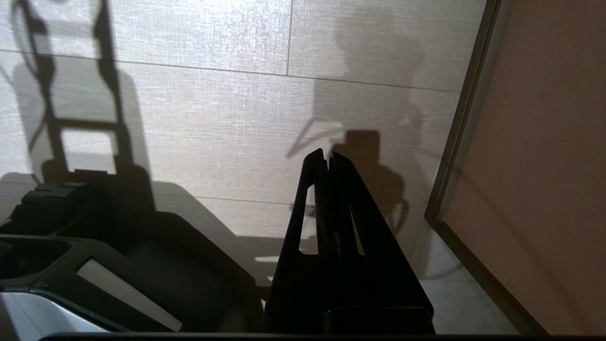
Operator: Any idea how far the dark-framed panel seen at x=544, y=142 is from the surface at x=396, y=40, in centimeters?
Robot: Approximately 21.6 cm.
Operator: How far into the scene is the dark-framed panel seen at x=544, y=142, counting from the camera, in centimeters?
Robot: Approximately 29.5 cm.
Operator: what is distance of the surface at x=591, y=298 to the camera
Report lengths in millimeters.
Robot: Approximately 239 mm.
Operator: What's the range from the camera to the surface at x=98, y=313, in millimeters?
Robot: Approximately 262 mm.
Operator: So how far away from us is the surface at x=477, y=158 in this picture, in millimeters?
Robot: Approximately 396 mm.
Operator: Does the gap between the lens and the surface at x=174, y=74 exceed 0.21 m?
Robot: Yes.
